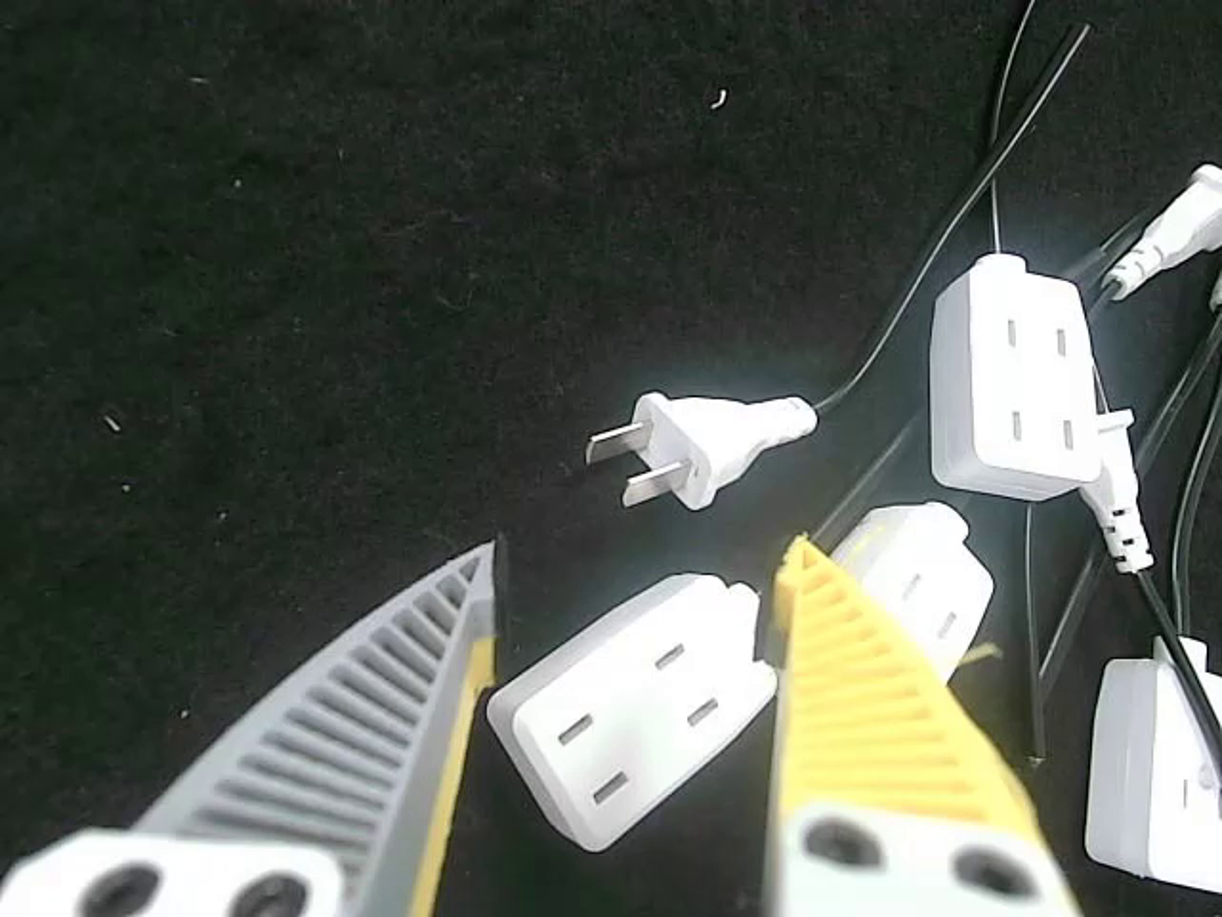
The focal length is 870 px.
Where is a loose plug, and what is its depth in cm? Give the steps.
Pixel: (697, 436)
Endpoints: (697, 509), (702, 398)
Span in pixels = sqrt((702 - 697)^2 + (509 - 398)^2) = 111 px
True span ≈ 2.1 cm
Distance from the camera = focal length * true span / span in pixels = 870 * 2.1 / 111 = 16.5 cm
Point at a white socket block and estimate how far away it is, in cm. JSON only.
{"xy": [631, 717], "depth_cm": 14.6}
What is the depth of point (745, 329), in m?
0.181
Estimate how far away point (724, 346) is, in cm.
17.9
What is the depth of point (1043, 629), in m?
0.200
